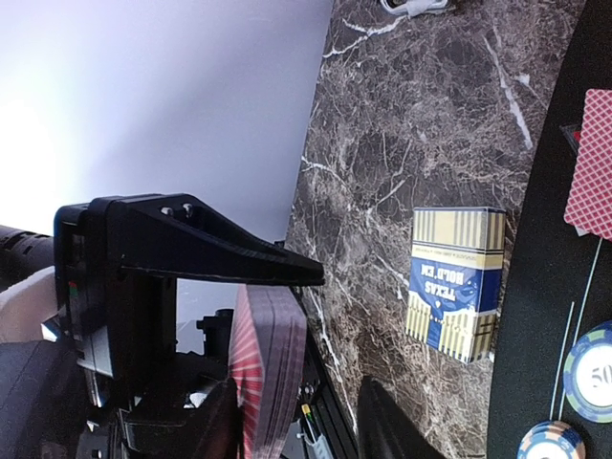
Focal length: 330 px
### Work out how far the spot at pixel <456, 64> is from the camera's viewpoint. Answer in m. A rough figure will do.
Around 0.19m.

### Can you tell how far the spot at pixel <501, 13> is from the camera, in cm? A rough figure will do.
Around 15cm.

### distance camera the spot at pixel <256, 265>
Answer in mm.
Around 113mm.

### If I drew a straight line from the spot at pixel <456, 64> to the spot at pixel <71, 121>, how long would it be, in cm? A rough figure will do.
Around 53cm.

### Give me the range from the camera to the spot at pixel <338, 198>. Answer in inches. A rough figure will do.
Around 15in.

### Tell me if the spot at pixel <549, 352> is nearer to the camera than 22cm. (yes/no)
Yes.

